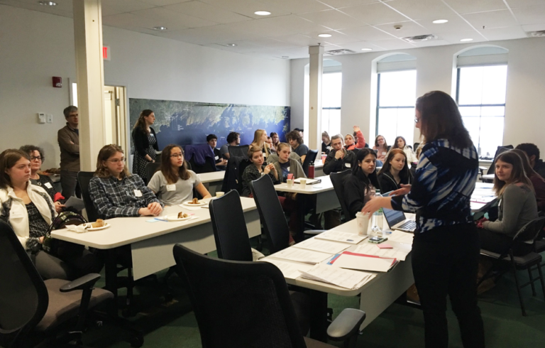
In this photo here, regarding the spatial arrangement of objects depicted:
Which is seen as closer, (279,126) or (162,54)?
(162,54)

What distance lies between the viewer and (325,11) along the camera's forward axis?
18.6 feet

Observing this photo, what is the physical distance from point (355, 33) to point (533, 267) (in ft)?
14.9

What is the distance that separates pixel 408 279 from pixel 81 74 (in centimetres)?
360

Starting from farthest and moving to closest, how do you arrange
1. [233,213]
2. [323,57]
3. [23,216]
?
[323,57], [23,216], [233,213]

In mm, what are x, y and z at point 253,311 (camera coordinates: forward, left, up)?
(1243, 55, -399)

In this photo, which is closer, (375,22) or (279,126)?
(375,22)

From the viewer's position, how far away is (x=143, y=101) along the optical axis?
23.9 ft

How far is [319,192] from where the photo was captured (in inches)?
186

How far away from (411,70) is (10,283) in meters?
9.21

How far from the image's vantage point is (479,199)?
421cm

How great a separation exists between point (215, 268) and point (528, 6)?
19.7ft

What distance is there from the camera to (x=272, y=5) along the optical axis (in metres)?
5.37

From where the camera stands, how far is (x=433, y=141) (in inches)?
78.3

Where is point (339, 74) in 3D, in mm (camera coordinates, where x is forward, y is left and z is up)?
(10812, -1693, 2499)

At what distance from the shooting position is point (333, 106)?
11.0 meters

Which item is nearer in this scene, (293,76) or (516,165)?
(516,165)

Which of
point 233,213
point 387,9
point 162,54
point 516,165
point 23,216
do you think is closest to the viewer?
point 233,213

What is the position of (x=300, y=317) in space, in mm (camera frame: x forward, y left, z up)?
(2053, -134, -689)

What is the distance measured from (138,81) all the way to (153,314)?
497cm

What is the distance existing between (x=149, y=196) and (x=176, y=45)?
506cm

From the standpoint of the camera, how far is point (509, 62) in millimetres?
8148

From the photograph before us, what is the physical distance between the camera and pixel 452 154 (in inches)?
77.0
